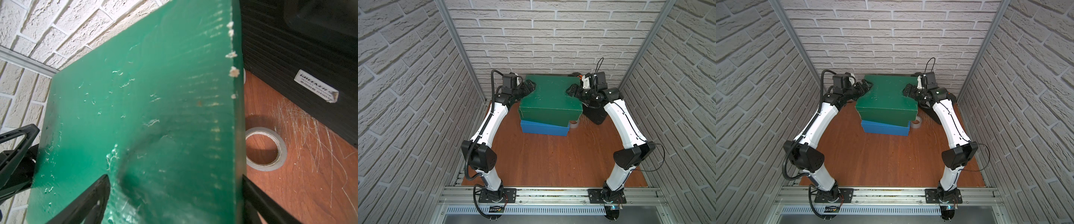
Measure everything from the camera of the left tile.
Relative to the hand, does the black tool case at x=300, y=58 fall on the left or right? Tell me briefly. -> Confirmed: right.
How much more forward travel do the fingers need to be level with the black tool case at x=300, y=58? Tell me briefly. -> Looks like 0.149 m.
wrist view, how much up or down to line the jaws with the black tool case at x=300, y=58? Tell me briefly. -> Should be 0.069 m up.
